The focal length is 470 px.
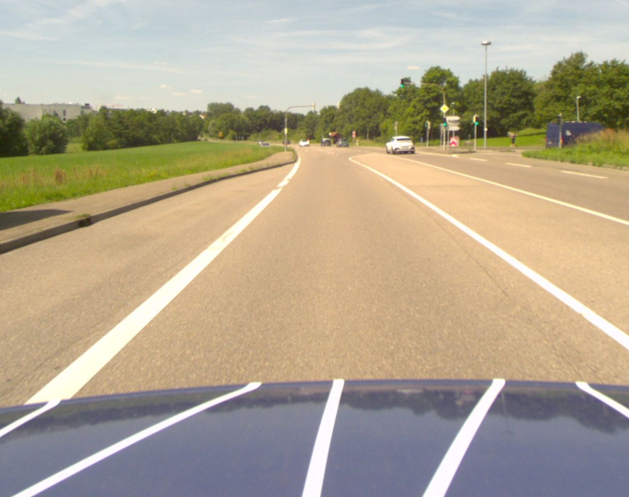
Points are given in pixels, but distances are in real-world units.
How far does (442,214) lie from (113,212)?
291 inches

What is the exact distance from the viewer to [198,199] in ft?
45.9

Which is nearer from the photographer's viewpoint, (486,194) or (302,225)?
(302,225)

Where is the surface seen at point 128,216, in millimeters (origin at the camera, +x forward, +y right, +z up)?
(11299, -4236, 801)

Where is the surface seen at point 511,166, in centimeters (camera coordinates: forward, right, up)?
(2205, 953, 391)

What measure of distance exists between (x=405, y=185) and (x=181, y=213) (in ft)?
24.8

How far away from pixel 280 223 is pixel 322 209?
190 centimetres

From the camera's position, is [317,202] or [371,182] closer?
[317,202]

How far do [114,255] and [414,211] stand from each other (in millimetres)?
6072

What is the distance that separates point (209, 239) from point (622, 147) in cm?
2318

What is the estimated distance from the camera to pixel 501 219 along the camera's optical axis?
9151mm

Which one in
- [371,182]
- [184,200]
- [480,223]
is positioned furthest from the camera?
[371,182]

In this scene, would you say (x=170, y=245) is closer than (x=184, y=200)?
Yes

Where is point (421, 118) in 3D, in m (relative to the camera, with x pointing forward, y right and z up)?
(72.39, 17.33, 20.50)

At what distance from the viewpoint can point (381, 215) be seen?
9.98 meters

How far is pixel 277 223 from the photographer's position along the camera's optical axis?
956 centimetres

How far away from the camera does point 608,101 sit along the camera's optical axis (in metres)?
56.4

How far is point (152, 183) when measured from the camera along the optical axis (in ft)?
61.0

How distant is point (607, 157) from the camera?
1979 centimetres

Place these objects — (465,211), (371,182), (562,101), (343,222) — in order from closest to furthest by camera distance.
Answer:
1. (343,222)
2. (465,211)
3. (371,182)
4. (562,101)

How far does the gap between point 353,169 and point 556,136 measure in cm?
2529

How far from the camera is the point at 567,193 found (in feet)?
40.6

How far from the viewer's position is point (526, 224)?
28.2 ft
